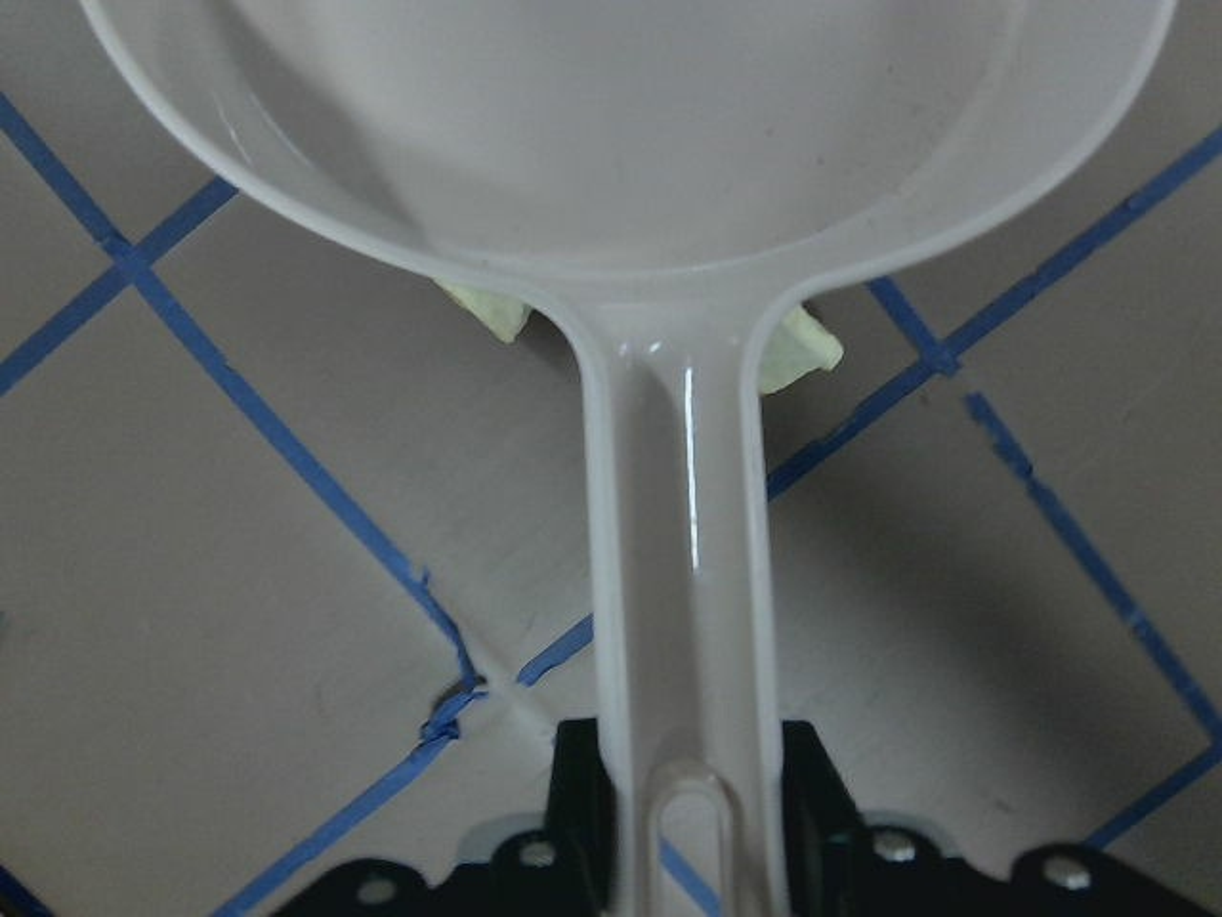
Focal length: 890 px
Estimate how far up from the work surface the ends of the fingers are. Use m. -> 0.230 m.
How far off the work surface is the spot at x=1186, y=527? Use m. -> 0.000 m.
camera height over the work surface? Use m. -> 0.379 m.
